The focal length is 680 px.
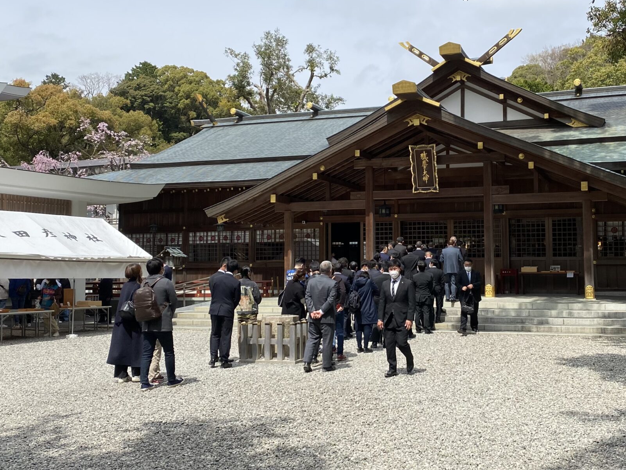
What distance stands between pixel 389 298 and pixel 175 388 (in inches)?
113

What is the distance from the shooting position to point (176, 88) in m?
46.9

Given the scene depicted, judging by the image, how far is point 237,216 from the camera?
57.5ft

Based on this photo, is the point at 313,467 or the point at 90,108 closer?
the point at 313,467

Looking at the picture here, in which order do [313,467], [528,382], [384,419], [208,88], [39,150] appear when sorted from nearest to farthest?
[313,467] → [384,419] → [528,382] → [39,150] → [208,88]

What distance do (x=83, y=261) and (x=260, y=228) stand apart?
6.84 m

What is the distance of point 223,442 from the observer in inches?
232

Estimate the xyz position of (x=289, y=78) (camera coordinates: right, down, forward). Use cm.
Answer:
(-138, -947, 4122)

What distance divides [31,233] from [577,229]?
41.7ft

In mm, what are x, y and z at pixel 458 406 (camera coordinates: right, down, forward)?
(1496, 1757, 6886)

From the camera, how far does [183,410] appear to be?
23.5ft

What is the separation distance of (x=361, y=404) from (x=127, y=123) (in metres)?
36.3

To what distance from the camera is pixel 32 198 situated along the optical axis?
18.2m

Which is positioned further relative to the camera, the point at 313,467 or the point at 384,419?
the point at 384,419

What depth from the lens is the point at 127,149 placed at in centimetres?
3867

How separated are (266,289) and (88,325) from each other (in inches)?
185

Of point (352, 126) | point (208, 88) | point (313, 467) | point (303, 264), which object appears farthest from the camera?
point (208, 88)

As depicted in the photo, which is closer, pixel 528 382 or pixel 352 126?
pixel 528 382

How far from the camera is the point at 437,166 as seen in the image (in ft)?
52.5

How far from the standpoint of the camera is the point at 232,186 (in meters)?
20.0

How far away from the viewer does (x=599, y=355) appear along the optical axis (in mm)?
9827

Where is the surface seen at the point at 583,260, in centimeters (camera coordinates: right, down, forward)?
(659, 61, 1608)

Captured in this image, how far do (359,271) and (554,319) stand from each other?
4515 mm
